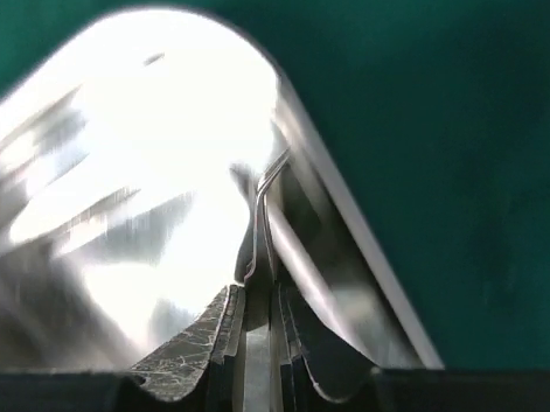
[INFO] the shiny rectangular steel tray at pixel (123, 128) z distance from camera: 14.2 cm
[INFO] 3D dist the slim silver instrument at pixel (265, 204) to the point at (83, 200): 6.2 cm
[INFO] depth to the slim silver instrument at pixel (265, 204): 14.5 cm
[INFO] distant one of the point at (83, 200), the dark green cloth drape at pixel (473, 128): the point at (83, 200)
[INFO] the point at (488, 202) camera distance: 13.4 cm
[INFO] measured depth of the point at (494, 25): 11.6 cm
[INFO] the point at (360, 113) distance to camera: 13.0 cm
